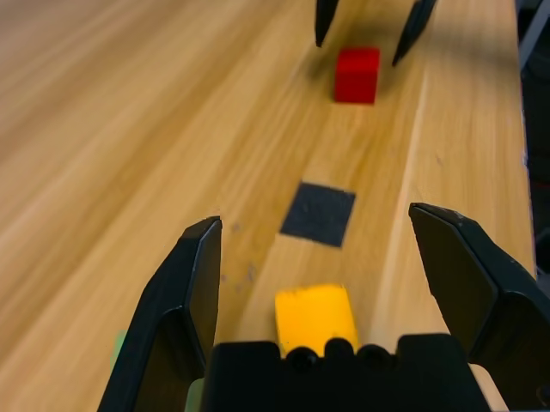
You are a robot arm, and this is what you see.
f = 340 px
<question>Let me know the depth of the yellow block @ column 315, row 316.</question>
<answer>18.1 cm</answer>
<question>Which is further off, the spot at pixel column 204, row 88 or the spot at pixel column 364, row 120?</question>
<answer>the spot at pixel column 204, row 88</answer>
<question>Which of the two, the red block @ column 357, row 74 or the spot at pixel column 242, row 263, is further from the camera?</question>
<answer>the red block @ column 357, row 74</answer>
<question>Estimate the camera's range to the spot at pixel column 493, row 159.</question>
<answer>28.6 cm</answer>
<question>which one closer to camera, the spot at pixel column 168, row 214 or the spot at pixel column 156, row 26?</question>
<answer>the spot at pixel column 168, row 214</answer>
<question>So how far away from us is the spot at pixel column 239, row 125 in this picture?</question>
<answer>34.4 cm</answer>
